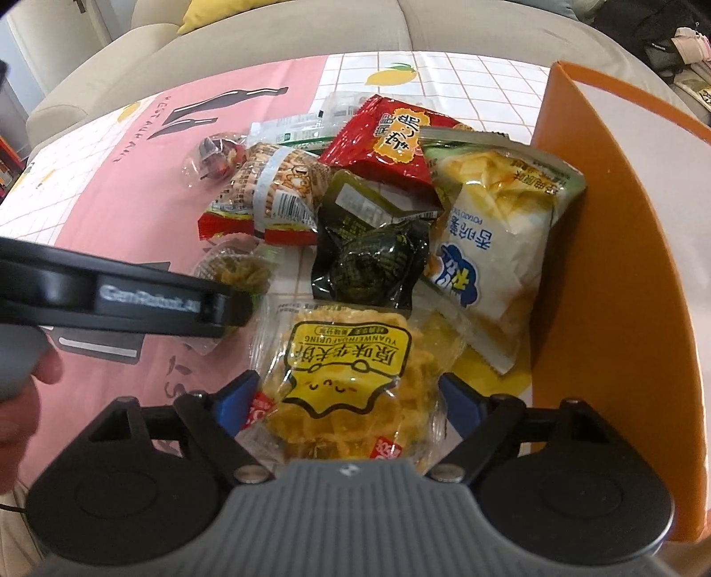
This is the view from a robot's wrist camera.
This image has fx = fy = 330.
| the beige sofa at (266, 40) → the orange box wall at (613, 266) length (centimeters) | 63.8 |
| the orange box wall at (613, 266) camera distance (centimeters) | 9.0 |
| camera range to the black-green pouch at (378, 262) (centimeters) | 17.5 |
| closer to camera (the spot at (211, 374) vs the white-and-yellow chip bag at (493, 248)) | white-and-yellow chip bag at (493, 248) |
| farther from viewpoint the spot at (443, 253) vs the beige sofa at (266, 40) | beige sofa at (266, 40) |
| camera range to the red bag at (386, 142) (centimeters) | 20.9 |
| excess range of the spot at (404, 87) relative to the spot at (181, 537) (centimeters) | 27.5 |
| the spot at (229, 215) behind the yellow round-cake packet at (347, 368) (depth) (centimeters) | 6.2 |
